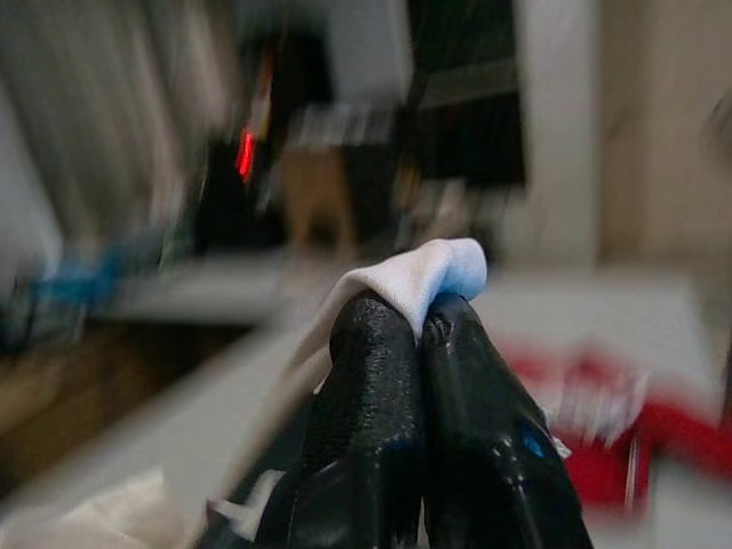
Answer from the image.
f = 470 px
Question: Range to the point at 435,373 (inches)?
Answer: 2.7 inches

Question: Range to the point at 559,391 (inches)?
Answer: 19.5 inches

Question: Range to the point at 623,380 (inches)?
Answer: 19.4 inches

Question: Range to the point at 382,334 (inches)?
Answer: 2.8 inches

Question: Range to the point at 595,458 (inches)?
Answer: 16.8 inches

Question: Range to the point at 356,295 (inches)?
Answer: 3.4 inches

